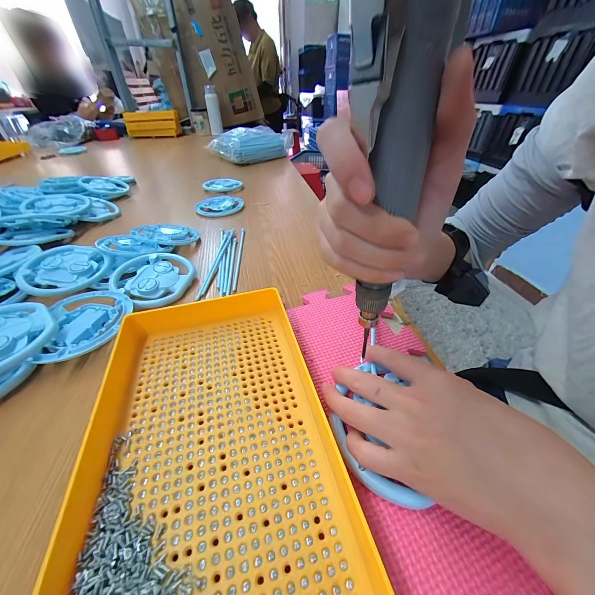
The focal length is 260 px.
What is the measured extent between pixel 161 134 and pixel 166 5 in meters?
0.596

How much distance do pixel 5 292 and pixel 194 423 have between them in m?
0.354

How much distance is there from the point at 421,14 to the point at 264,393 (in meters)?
0.227

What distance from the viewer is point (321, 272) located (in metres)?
0.389

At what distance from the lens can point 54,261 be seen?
36.7 centimetres

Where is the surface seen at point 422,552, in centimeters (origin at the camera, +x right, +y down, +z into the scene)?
(7.0, 14.3, 14.8)

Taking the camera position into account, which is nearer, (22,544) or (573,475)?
(573,475)

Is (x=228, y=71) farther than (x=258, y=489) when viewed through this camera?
Yes

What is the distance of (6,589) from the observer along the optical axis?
147 mm

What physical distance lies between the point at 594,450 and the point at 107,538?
0.337 m

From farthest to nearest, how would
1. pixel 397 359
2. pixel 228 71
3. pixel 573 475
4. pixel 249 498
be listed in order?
pixel 228 71 > pixel 397 359 > pixel 249 498 > pixel 573 475

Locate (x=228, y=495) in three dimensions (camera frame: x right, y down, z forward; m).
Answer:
(-0.042, 0.120, 0.160)

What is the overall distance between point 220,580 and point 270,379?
0.389 ft

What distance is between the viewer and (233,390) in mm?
216

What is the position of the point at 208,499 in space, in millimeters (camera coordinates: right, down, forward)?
(-53, 121, 159)

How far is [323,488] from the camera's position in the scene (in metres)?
0.162

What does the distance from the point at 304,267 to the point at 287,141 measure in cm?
86.9

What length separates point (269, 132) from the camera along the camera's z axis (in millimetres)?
1009

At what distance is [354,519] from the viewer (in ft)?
0.492

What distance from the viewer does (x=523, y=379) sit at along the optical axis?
0.267m

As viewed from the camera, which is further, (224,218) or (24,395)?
(224,218)

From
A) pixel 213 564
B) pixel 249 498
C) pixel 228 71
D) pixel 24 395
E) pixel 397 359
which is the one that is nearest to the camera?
pixel 213 564

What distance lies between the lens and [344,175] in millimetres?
121
